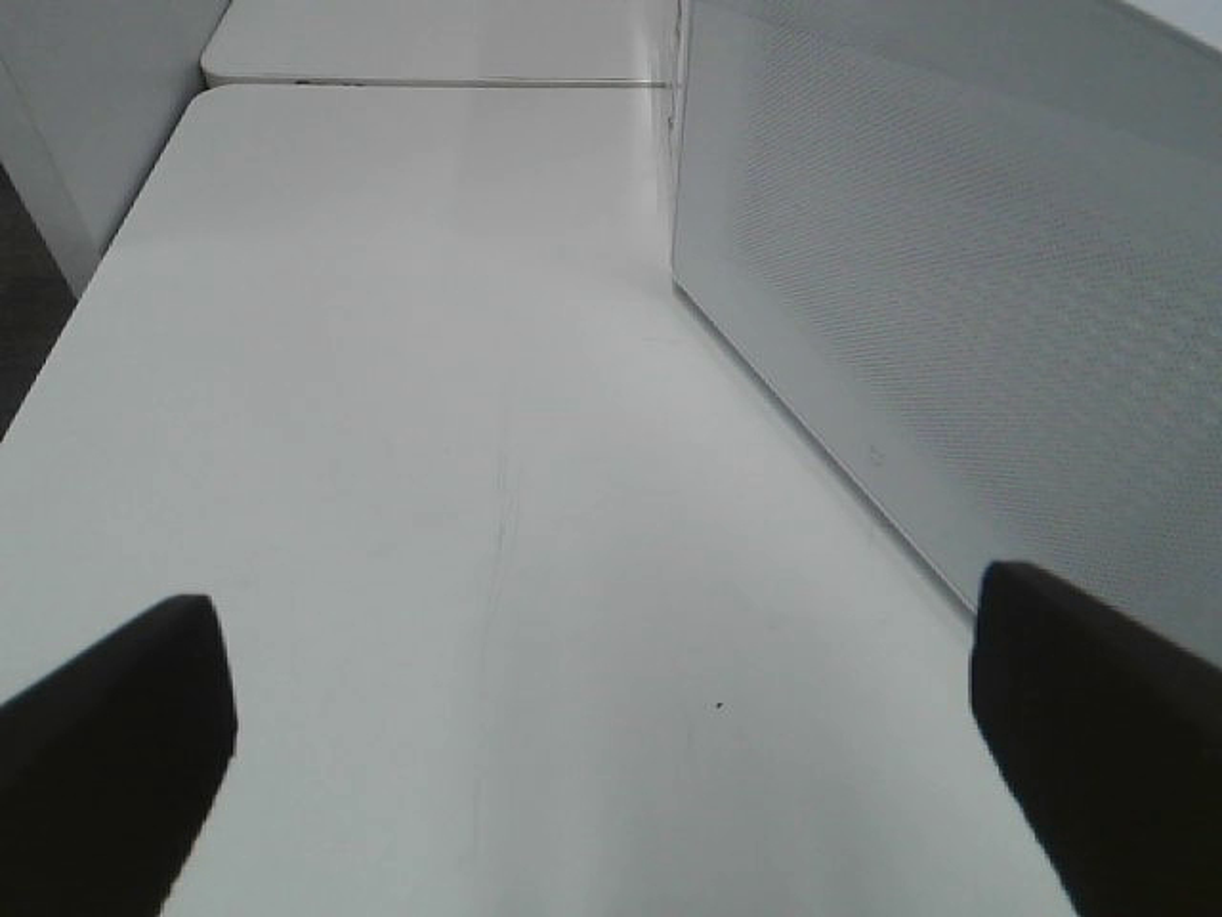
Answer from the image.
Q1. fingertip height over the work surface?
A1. I'd estimate 253 mm.

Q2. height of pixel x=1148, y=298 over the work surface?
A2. It's 181 mm up.

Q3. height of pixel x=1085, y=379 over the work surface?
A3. It's 143 mm up.

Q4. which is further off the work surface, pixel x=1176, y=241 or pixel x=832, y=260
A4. It's pixel x=1176, y=241.

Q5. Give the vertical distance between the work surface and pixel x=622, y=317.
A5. Its height is 0 mm.

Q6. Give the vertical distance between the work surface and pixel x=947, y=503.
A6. It's 46 mm up.

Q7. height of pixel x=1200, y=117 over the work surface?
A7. Its height is 233 mm.

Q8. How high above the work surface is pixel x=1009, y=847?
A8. Its height is 0 mm.

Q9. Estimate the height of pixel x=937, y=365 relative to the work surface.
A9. It's 102 mm up.

